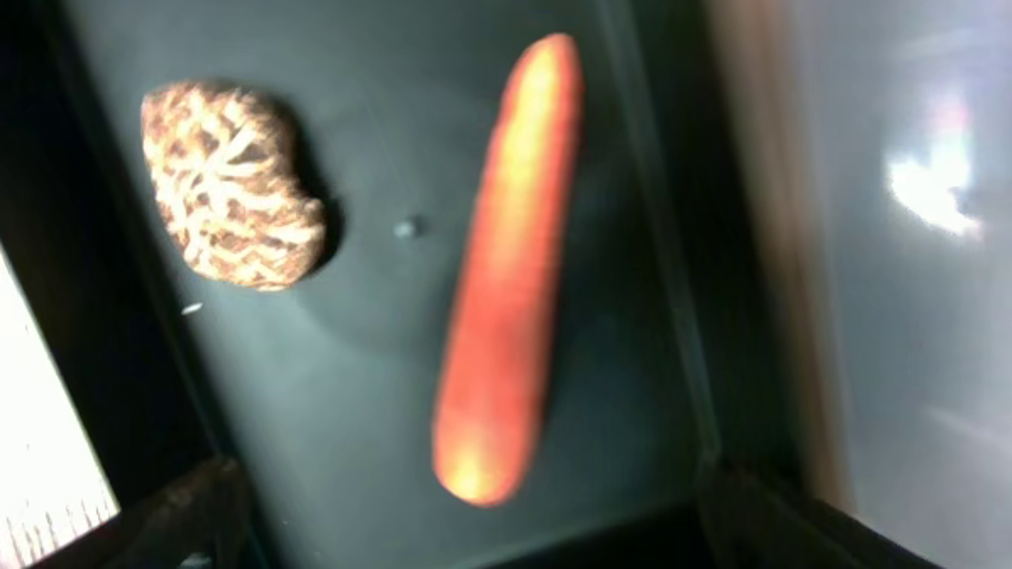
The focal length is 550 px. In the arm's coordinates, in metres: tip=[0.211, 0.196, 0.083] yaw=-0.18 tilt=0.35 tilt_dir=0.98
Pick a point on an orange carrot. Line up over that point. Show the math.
Orange carrot: pixel (493, 388)
Going straight down, the gripper lands at: (433, 352)
Gap right in the image ≈ 0.019 m
Gap up in the image ≈ -0.010 m
Image right, in the arm's axes = (cos(yaw), sin(yaw)) = (cos(-0.18), sin(-0.18)) = (0.984, -0.179)
Image up, in the arm's axes = (-sin(yaw), cos(yaw)) = (0.179, 0.984)
Move = gap right × image right + gap up × image up = 0.019 × (0.984, -0.179) + (-0.010) × (0.179, 0.984) = (0.017, -0.013) m
Target = tip + move = (0.211, 0.196) + (0.017, -0.013) = (0.228, 0.183) m
Length of the move = √(0.017² + (-0.013)²) = 0.021 m
Lined up to begin with (within 0.02 m)? 0.021 ≥ 0.02, so no
